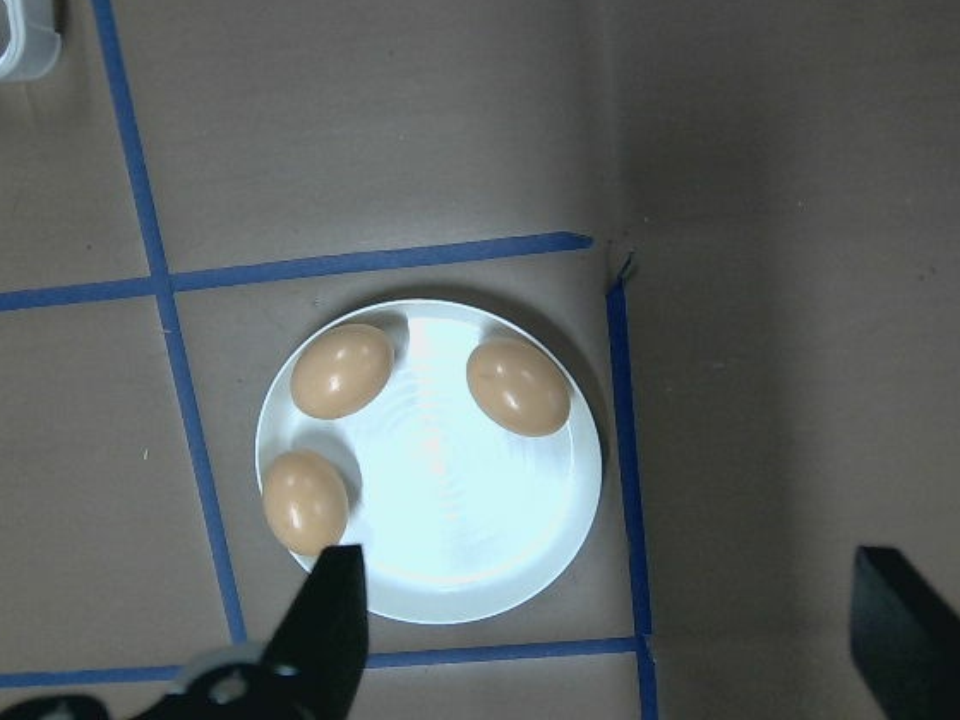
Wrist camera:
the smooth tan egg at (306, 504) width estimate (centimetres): 4.2
